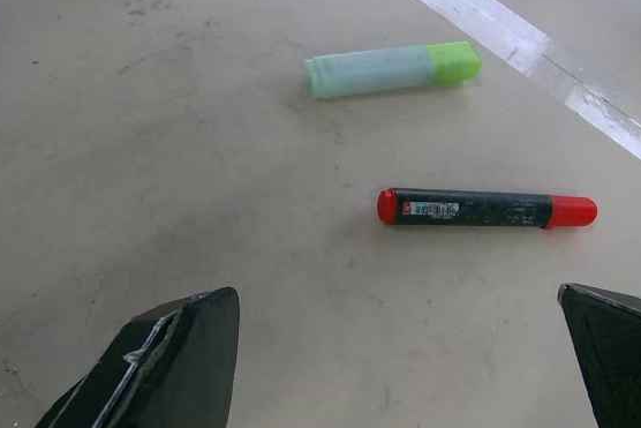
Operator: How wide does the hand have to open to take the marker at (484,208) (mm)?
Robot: 15 mm.
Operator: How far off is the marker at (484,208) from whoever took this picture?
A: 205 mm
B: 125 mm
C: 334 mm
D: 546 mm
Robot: A: 205 mm
